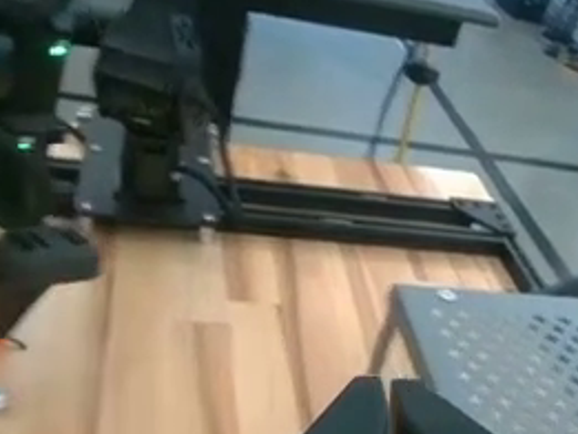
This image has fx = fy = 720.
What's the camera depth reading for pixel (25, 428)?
Approximately 45.9 cm
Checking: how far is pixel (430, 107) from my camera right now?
Approximately 348.5 cm
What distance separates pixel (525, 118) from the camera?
Approximately 362.0 cm
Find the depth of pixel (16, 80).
Approximately 42.3 cm
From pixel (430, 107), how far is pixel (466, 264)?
Approximately 286.1 cm
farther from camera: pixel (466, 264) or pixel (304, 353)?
Pixel (466, 264)
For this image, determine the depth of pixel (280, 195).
Approximately 74.3 cm
